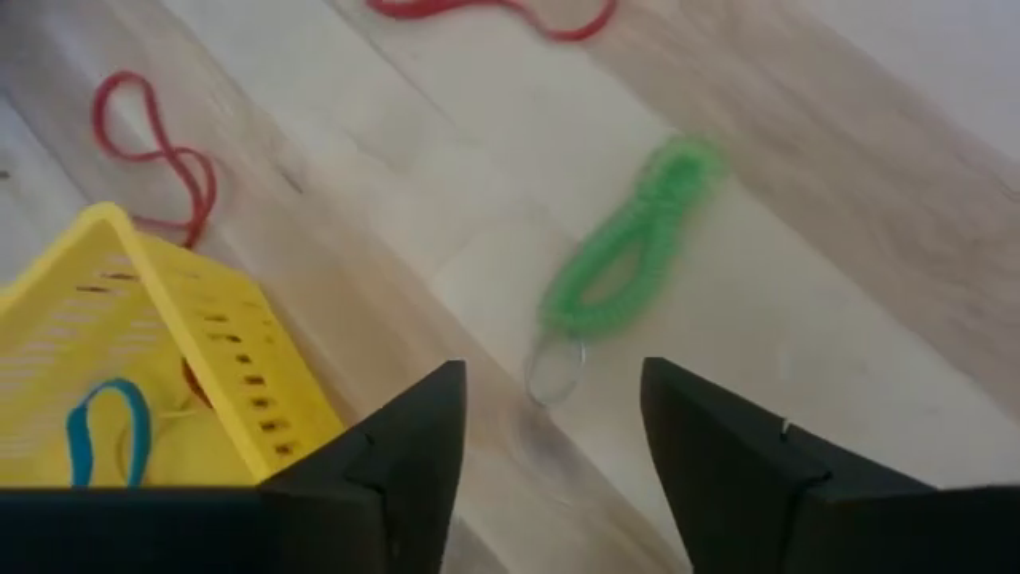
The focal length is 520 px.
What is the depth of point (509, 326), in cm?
16.3
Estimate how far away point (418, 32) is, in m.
0.175
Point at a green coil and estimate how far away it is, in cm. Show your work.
Pixel: (686, 166)
Edge pixels: (567, 334), (715, 148)
Size in pixels = √((715 − 567)² + (334 − 148)²) = 238 px
Physical size ≈ 7.0 cm
Distance from the camera = focal length × physical size / size in pixels = 520 × 7.0 / 238 = 15.3 cm
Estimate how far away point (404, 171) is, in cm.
17.4
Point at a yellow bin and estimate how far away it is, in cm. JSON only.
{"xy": [121, 308], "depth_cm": 16.2}
